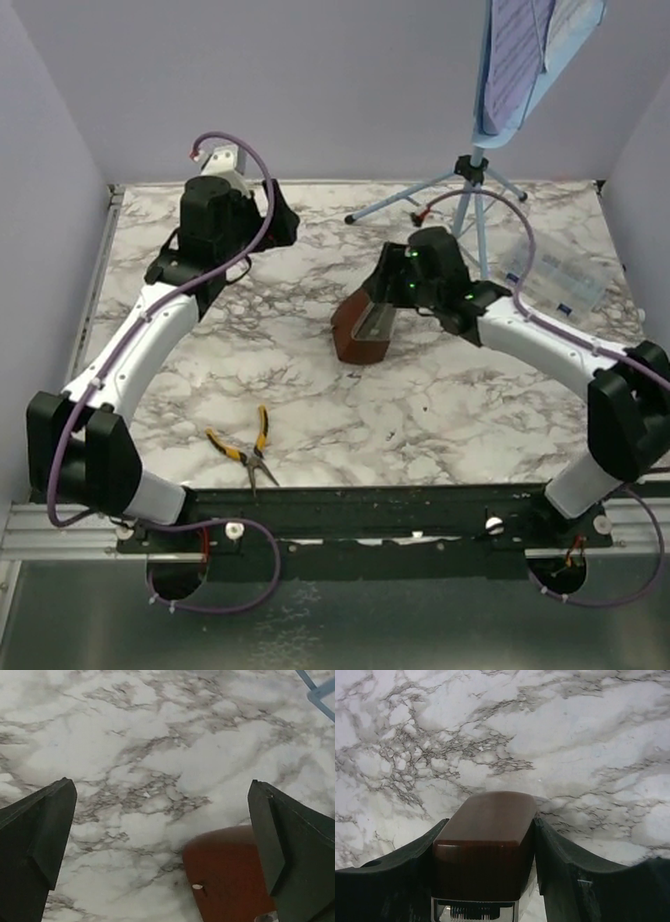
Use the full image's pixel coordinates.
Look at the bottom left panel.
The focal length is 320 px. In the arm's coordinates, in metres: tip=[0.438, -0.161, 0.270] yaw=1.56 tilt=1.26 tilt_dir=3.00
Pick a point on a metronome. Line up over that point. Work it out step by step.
Metronome: pixel (227, 883)
Spot straight below the gripper: (87, 836)
Offset right in the picture ≈ 0.132 m
Offset up in the picture ≈ -0.049 m
Picture right, in the arm's axes = (cos(yaw), sin(yaw)) = (cos(1.56), sin(1.56)) = (0.011, 1.000)
Picture up, in the arm's axes = (-sin(yaw), cos(yaw)) = (-1.000, 0.011)
Move = offset right × picture right + offset up × picture up = 0.132 × (0.011, 1.000) + (-0.049) × (-1.000, 0.011) = (0.050, 0.131) m
New position = tip + move = (0.438, -0.161) + (0.050, 0.131) = (0.488, -0.030) m
Distance to move = √(0.050² + 0.131²) = 0.140 m
Lined up already (within 0.02 m)? 0.140 ≥ 0.02, so no
